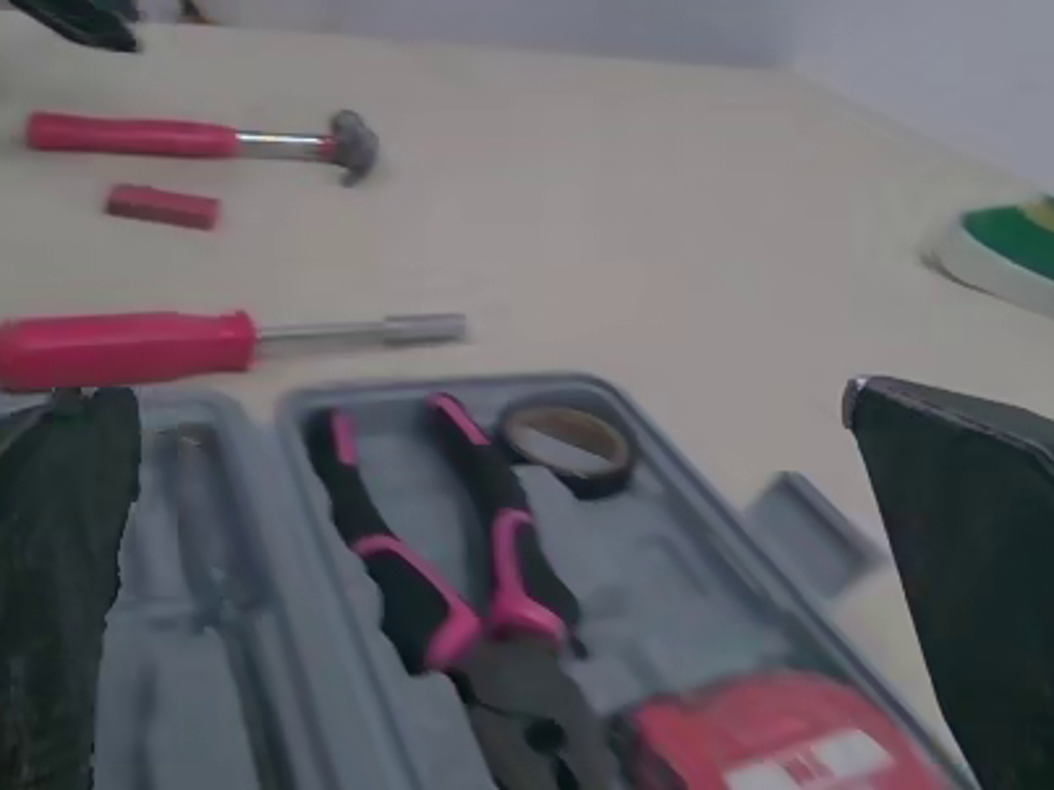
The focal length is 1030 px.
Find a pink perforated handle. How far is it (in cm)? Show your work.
Location: (53, 132)
Edge pixels: (27, 130), (238, 140)
Apparent size = sqrt((238 - 27)^2 + (140 - 130)^2) = 211 px
Real size ≈ 10.0 cm
Depth = focal length * real size / apparent size = 1030 * 10.0 / 211 = 48.8 cm
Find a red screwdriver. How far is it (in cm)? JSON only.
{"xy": [43, 354], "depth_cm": 31.9}
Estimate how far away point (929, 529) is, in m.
0.085
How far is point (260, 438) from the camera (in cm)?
28.9
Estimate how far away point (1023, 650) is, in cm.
7.1
